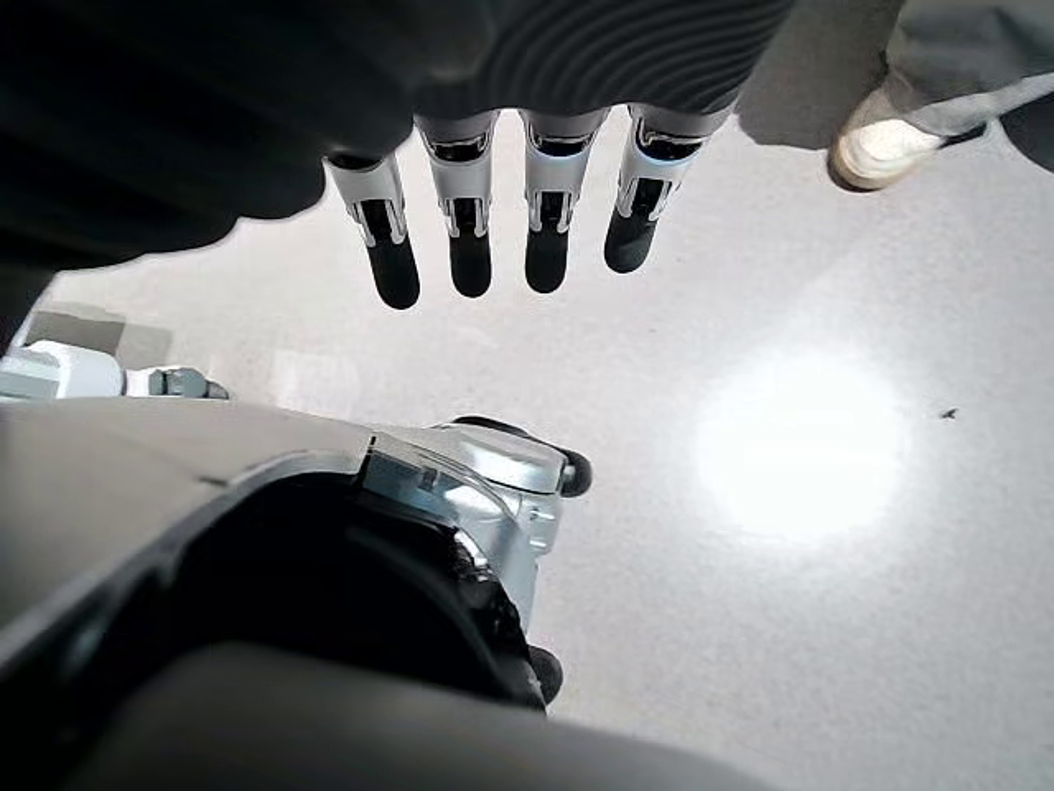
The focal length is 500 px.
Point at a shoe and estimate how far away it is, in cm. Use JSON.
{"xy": [880, 147], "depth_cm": 55.9}
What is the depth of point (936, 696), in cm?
50.0
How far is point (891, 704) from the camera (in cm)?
50.7
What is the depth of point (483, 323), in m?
0.713
